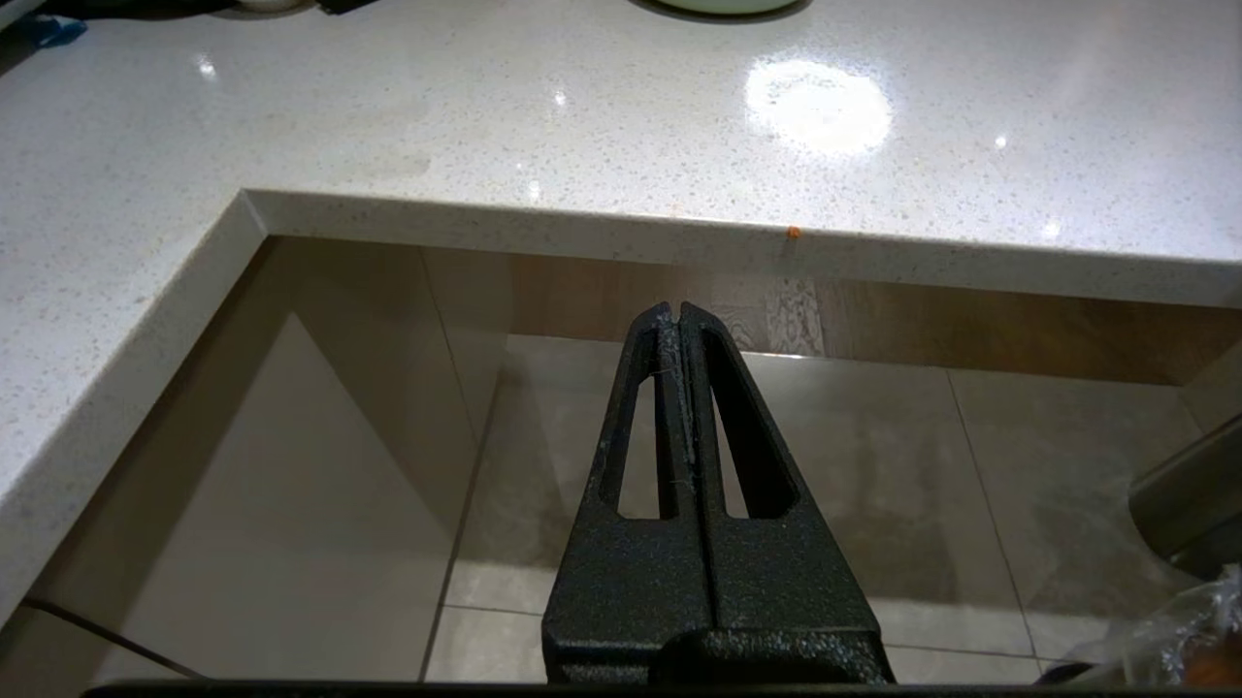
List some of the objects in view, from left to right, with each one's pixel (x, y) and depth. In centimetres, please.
metal trash can: [1188, 509], 109.2 cm
clear plastic bag: [1195, 639], 75.8 cm

